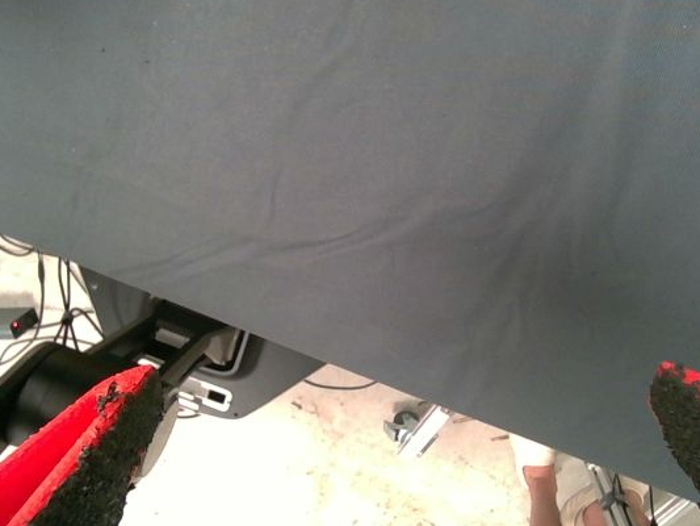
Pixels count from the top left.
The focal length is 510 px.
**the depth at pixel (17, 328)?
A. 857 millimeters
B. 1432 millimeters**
B

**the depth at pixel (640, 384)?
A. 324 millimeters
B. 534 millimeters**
A

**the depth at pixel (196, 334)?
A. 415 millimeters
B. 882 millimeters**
B

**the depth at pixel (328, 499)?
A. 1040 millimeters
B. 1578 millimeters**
B

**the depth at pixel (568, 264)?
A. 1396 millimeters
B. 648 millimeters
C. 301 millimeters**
C

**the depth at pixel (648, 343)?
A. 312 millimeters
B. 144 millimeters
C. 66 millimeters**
A

